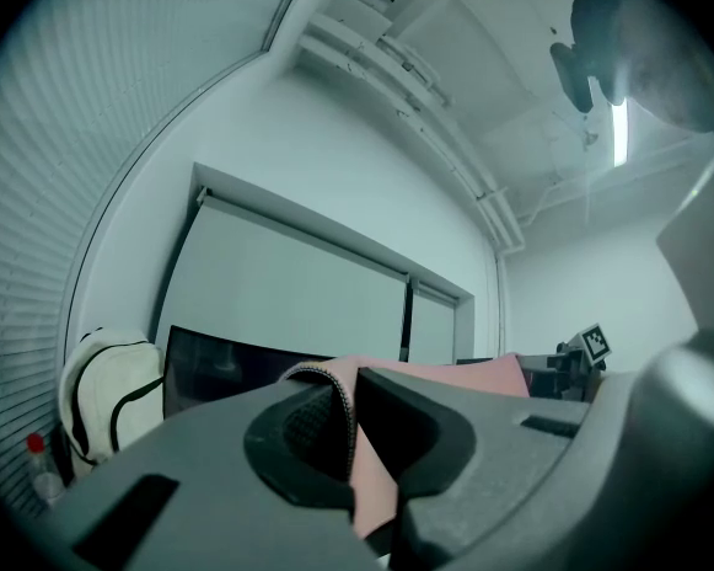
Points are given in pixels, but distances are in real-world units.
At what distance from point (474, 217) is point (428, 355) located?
1925 mm

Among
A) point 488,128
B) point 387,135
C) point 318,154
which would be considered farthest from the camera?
point 488,128

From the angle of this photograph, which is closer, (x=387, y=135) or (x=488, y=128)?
(x=387, y=135)

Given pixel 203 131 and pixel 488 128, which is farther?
pixel 488 128

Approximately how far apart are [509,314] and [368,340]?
8.264 feet

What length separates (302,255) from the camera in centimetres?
89.2

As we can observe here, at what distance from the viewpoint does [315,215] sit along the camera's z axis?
814 mm

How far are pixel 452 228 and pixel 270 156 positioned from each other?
1623 mm

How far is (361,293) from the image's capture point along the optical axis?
1.070 m

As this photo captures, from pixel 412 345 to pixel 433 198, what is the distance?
1.254 metres

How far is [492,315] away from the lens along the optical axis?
6.639 feet

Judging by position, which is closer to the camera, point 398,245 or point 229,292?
point 229,292

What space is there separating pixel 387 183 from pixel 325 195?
1.765 ft

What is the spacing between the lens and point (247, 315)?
71.0 centimetres

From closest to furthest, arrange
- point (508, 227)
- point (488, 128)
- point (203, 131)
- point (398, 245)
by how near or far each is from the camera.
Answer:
point (203, 131), point (398, 245), point (488, 128), point (508, 227)

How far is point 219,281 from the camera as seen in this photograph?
657mm

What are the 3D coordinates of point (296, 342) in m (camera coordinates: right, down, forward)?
(-0.277, 0.267, 0.819)

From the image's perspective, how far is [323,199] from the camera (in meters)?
0.826

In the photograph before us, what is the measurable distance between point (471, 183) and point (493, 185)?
25.0cm

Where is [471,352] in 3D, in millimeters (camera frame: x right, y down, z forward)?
(1060, 626, 1540)

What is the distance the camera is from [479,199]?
1.703 metres

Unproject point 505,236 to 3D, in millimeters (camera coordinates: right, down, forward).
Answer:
(2113, -666, 2203)

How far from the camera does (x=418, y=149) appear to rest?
1571 mm
